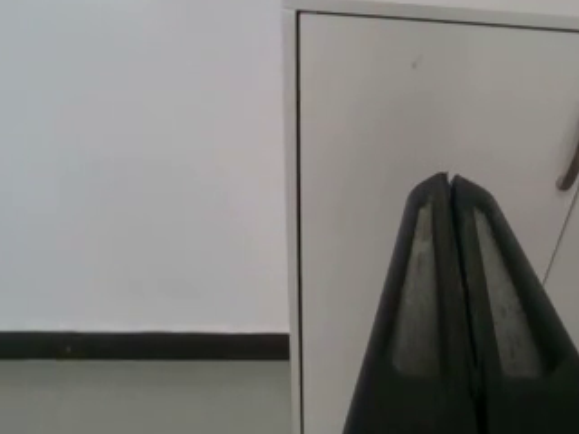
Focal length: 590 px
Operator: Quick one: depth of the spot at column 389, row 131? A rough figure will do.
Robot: 411 mm
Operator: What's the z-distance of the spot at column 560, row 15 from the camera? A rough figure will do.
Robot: 349 mm
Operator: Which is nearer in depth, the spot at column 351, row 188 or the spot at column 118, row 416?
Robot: the spot at column 351, row 188
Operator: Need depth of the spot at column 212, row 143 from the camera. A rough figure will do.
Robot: 741 mm
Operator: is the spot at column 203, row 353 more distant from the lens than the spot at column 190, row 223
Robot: yes
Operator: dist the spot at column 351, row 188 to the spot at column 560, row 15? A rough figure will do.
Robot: 188 mm
